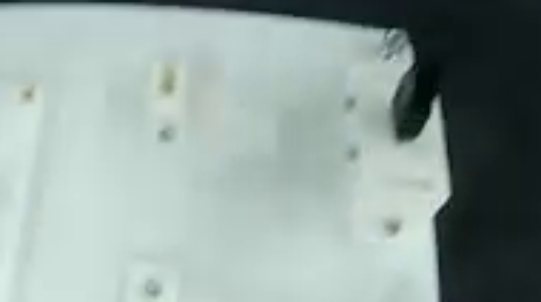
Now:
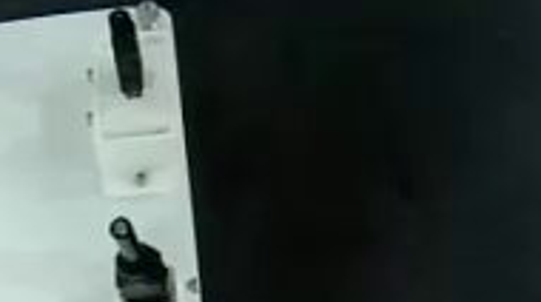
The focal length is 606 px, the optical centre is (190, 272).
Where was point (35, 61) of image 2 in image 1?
[272, 67]
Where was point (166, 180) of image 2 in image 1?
[416, 235]
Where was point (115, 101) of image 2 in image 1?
[383, 142]
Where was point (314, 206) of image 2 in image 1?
[535, 283]
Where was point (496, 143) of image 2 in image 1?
out of view
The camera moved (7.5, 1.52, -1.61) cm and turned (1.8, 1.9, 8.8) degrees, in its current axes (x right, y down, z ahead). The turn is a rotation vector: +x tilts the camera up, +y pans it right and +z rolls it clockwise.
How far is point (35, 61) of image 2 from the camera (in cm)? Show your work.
Match in image 1: (272, 67)
Lens distortion: too large to triangulate
Depth ≈ 23.7 cm
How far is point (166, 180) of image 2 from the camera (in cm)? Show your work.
Match in image 1: (416, 235)
Lens distortion: too large to triangulate
Depth ≈ 21.4 cm
